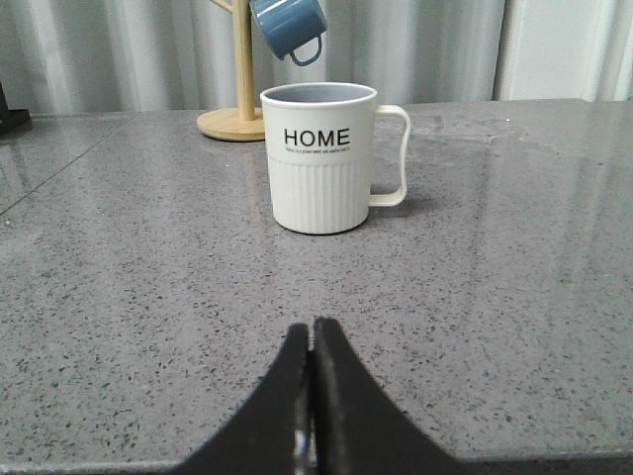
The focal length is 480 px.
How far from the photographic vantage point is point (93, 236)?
364mm

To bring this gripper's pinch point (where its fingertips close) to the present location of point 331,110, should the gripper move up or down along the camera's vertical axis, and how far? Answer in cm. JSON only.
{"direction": "up", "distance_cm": 10.3}

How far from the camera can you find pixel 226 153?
0.551m

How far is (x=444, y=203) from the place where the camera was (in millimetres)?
397

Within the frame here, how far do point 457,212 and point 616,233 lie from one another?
0.106 meters

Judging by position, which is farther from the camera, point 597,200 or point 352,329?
point 597,200

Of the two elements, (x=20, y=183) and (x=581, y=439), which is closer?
(x=581, y=439)

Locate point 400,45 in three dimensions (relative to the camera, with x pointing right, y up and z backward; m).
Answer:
(0.118, 0.269, -0.720)

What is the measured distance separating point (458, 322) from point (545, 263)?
8.8 cm

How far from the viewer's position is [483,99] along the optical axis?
752 mm

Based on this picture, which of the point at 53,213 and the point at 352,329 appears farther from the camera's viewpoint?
the point at 53,213

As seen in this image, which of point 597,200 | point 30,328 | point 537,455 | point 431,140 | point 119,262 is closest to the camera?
point 537,455

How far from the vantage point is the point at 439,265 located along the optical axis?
0.304 m

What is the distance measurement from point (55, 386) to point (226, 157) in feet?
1.155

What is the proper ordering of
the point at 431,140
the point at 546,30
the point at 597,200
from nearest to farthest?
1. the point at 597,200
2. the point at 431,140
3. the point at 546,30

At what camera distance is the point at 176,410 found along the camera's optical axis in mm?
203

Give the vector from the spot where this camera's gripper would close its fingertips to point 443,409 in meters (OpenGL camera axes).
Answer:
(0.049, -0.042, -0.081)

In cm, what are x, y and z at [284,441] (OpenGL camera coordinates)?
(-0.5, -3.0, -6.8)

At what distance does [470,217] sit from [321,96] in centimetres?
14.4

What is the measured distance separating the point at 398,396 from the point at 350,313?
0.063m

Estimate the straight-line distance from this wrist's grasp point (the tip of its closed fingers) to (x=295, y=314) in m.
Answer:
0.145

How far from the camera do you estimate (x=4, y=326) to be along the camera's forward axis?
262mm

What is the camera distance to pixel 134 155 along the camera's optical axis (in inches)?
21.94

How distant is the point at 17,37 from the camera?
69.9 centimetres

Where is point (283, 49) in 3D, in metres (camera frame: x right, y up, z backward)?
(-0.041, 0.197, -0.540)

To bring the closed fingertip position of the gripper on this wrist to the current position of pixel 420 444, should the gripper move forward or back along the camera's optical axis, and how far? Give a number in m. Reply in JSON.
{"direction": "back", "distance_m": 0.051}

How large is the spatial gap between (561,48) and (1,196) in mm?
740
